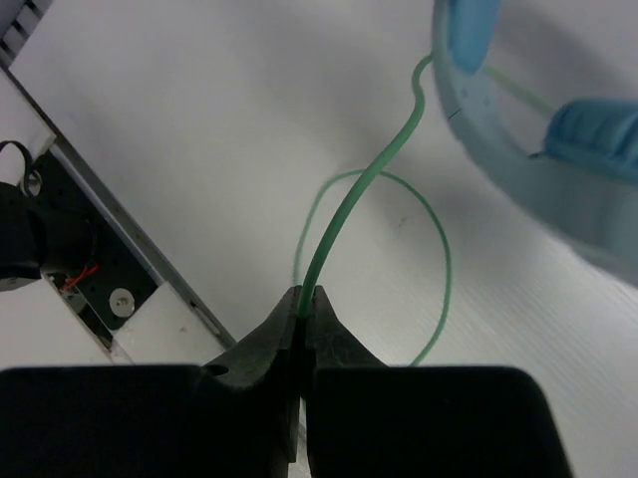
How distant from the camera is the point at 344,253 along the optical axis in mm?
343

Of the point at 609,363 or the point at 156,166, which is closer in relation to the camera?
the point at 609,363

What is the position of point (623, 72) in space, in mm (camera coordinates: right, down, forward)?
(220, -123, 283)

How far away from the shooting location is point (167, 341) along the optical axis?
39.0 cm

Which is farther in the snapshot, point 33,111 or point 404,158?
point 33,111

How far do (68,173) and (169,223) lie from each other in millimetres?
136

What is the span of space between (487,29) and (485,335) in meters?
0.226

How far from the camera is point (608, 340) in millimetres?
290

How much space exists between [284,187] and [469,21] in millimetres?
215

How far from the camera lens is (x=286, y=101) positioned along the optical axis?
1.159 ft

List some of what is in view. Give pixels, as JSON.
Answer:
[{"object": "limp green cable", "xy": [349, 202]}]

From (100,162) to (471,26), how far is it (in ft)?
1.253

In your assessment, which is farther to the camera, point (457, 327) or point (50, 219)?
point (50, 219)

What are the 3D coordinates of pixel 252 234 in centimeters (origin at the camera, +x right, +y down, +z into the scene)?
(-6.3, -0.7, 36.6)

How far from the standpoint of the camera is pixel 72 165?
41.8cm

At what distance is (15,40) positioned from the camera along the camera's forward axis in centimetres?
44.6

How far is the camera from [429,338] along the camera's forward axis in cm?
32.6

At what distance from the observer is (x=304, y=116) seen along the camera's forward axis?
1.146 ft
